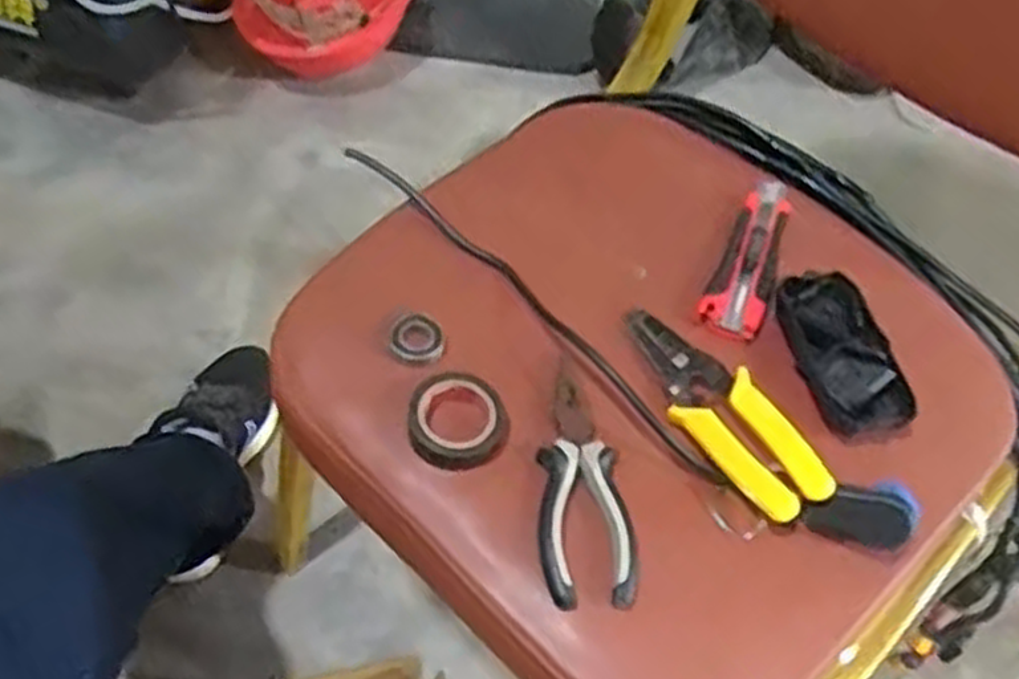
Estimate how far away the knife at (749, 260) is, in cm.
64.9
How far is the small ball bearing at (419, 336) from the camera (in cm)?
59.6
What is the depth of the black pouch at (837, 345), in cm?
60.5
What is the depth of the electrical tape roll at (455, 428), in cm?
56.4
